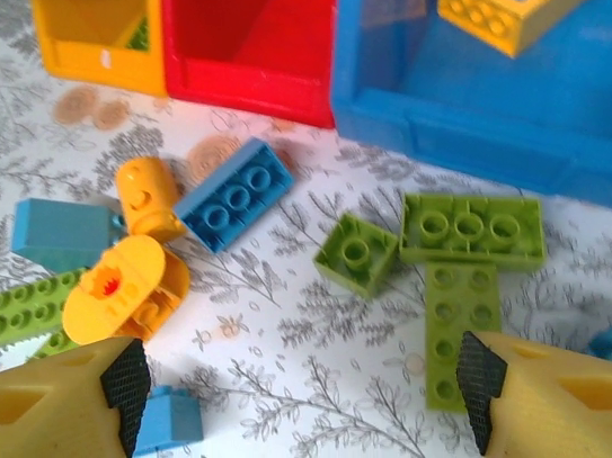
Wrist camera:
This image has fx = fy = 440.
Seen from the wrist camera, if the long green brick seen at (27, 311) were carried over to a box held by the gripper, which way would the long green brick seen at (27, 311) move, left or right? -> right
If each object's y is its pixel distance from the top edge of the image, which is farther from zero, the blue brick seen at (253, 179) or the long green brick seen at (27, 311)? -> the long green brick
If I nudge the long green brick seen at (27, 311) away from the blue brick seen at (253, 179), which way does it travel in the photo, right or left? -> left
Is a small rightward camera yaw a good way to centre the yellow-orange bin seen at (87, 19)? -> no
